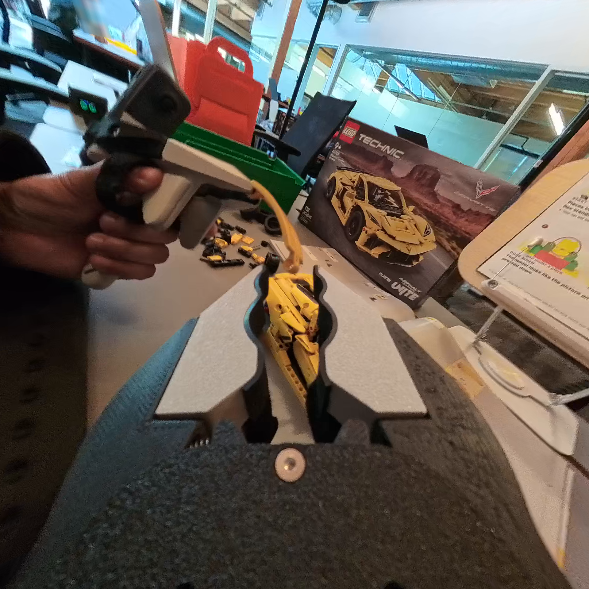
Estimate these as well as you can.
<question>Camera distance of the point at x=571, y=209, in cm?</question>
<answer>35.3</answer>
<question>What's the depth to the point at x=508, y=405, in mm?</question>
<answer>373</answer>
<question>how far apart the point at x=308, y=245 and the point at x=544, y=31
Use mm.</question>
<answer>4399</answer>
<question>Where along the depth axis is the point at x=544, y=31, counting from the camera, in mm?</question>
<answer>2697</answer>
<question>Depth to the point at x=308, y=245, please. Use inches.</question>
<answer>22.8</answer>
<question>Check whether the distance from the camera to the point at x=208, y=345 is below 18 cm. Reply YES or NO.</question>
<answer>YES</answer>
